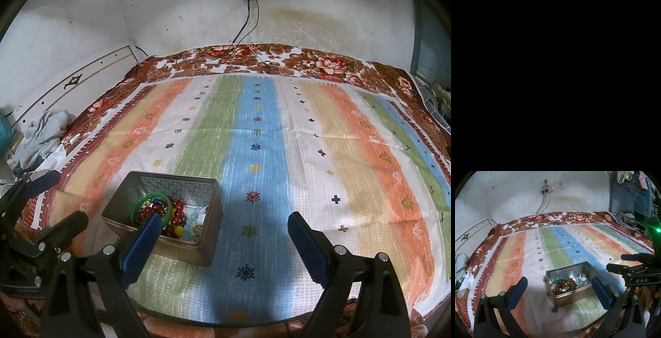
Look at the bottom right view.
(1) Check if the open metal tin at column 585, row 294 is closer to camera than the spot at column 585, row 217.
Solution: yes
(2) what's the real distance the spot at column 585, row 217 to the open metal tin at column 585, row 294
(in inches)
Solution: 42.3 inches
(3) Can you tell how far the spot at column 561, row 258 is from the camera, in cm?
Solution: 37.3 centimeters
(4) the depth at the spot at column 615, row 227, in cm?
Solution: 85.0 centimeters
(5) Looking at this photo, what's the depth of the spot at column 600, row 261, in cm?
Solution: 33.6 centimeters
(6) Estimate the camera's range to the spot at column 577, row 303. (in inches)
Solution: 7.7 inches
